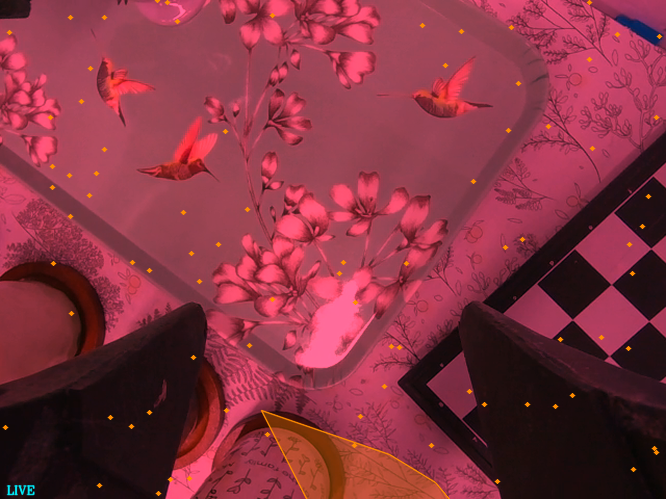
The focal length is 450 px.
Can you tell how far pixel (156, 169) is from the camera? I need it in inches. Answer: Estimated at 14.6in.
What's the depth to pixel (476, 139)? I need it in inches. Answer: 13.3in.
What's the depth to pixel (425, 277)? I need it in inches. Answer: I'd say 13.1in.
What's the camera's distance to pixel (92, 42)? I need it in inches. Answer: Pixel (92, 42) sits about 14.8in away.
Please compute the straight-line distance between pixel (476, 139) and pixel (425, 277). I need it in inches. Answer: Around 4.3in, point to point.
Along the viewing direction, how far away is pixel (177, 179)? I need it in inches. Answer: Roughly 14.5in from the viewpoint.
